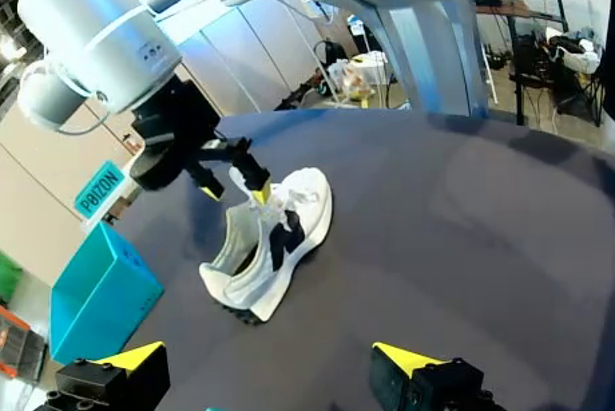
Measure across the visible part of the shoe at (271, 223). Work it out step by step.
True span ≈ 22.7 cm
Opposite edges: (243, 310), (288, 176)
Span in pixels = √((288 − 243)² + (310 − 176)²) = 141 px
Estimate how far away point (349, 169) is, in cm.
53.0
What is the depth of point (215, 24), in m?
1.95
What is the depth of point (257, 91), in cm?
249.9
